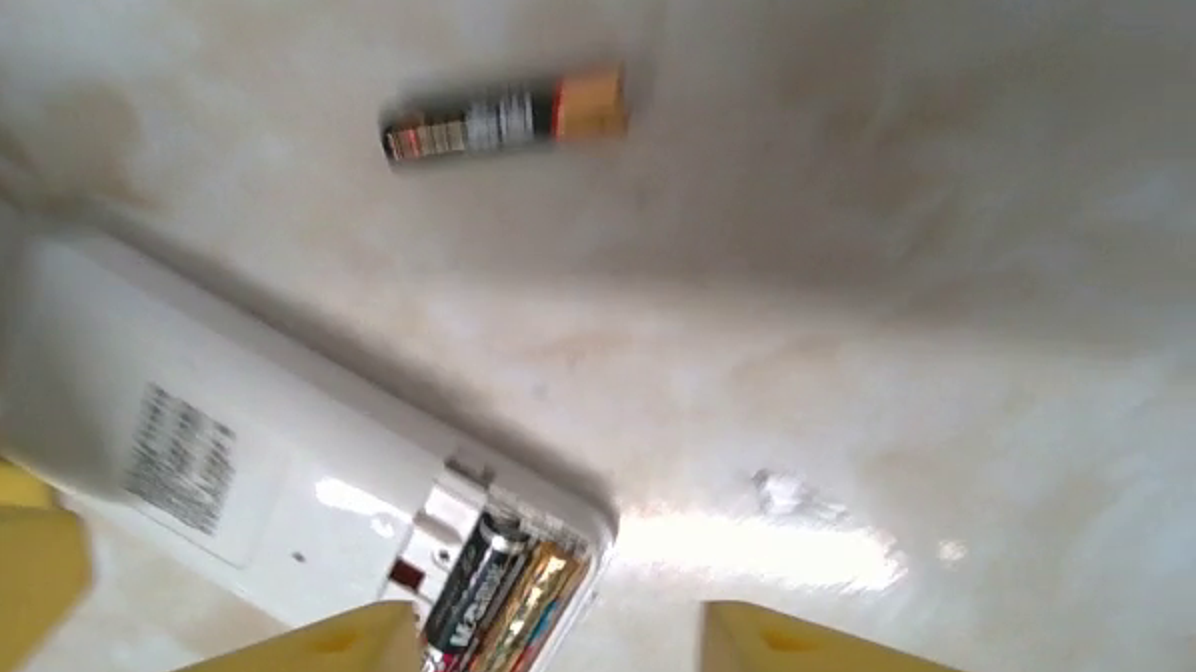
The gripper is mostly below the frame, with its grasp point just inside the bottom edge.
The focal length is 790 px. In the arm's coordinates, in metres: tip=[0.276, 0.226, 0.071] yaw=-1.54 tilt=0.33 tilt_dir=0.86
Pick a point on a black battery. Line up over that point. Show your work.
Black battery: at (497, 549)
Spot straight below the gripper: (637, 454)
Offset right in the image ≈ -0.025 m
Offset up in the image ≈ -0.016 m
Image right, in the arm's axes = (cos(yaw), sin(yaw)) = (cos(-1.54), sin(-1.54)) = (0.031, -1.000)
Image up, in the arm's axes = (-sin(yaw), cos(yaw)) = (1.000, 0.031)
Move = offset right × image right + offset up × image up = -0.025 × (0.031, -1.000) + (-0.016) × (1.000, 0.031) = (-0.017, 0.025) m
Target = tip + move = (0.276, 0.226) + (-0.017, 0.025) = (0.259, 0.251) m
Distance to move = √((-0.017)² + 0.025²) = 0.030 m
Lined up already (within 0.02 m)? 0.030 ≥ 0.02, so no
